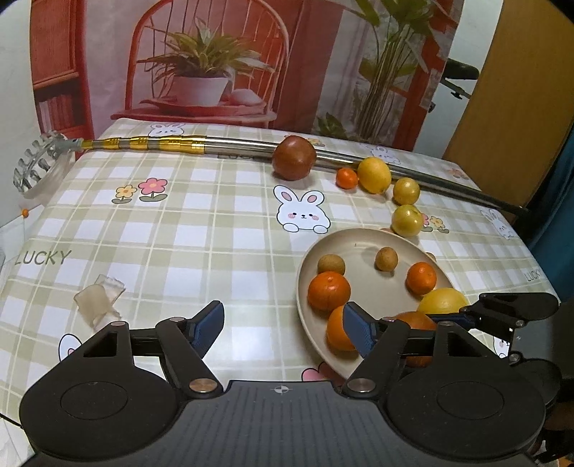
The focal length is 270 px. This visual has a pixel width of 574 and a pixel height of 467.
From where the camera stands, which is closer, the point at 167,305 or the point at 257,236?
the point at 167,305

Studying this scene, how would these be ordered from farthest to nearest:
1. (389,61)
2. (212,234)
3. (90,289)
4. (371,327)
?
(389,61), (212,234), (90,289), (371,327)

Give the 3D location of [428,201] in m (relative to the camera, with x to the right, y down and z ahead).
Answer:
(0.264, -0.074, 0.433)

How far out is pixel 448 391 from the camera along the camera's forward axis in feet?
0.167

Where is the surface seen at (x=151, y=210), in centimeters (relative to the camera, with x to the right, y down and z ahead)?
(-15.8, -3.9, 29.6)

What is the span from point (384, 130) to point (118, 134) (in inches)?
28.69

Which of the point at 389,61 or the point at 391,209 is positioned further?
the point at 389,61

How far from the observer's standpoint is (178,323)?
0.095 metres

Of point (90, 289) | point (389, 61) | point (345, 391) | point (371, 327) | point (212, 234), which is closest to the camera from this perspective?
point (345, 391)

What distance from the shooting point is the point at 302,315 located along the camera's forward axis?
0.214 meters

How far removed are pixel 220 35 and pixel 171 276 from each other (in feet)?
1.873

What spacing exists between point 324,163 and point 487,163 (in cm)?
54.3

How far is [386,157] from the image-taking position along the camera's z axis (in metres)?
0.531

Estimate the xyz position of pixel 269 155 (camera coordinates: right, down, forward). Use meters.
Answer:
(-0.021, -0.137, 0.406)

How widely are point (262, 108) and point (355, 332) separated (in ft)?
2.213

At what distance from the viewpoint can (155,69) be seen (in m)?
0.503

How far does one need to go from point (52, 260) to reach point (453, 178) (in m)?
0.765

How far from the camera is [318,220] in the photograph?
0.338 metres

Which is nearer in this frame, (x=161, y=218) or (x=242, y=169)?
(x=161, y=218)

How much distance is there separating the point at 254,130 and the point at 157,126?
197 mm

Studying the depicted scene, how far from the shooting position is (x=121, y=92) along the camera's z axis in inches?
20.38

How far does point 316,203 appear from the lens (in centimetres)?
36.2

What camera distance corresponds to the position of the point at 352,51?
556 millimetres
